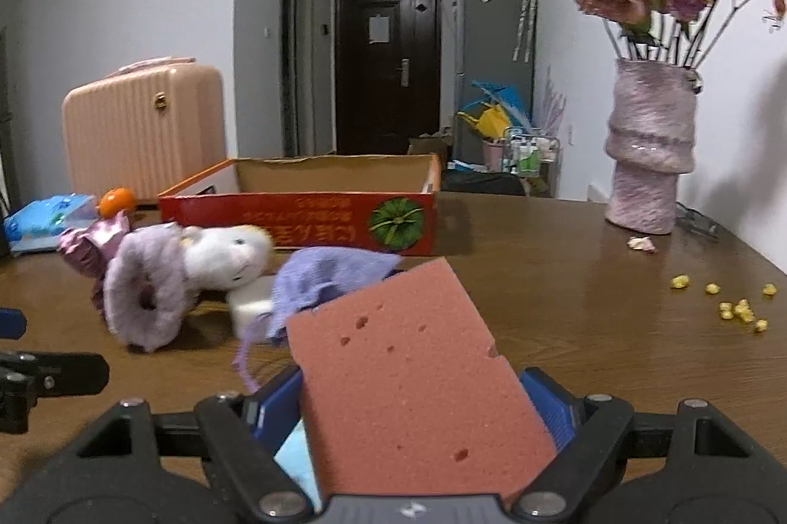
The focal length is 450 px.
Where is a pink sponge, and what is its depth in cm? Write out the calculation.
Position in the image: (412, 402)
Opposite edges: (310, 446), (510, 366)
Size in pixels = √((510 − 310)² + (446 − 366)²) = 215 px
Actual size ≈ 6.1 cm
Distance = focal length × actual size ÷ size in pixels = 450 × 6.1 ÷ 215 = 12.8 cm
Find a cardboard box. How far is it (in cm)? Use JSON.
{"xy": [365, 201], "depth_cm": 44.2}
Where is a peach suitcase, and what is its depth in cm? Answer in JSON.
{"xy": [147, 126], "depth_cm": 58.0}
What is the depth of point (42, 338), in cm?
29.5
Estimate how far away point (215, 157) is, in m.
0.683
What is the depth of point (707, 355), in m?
0.296
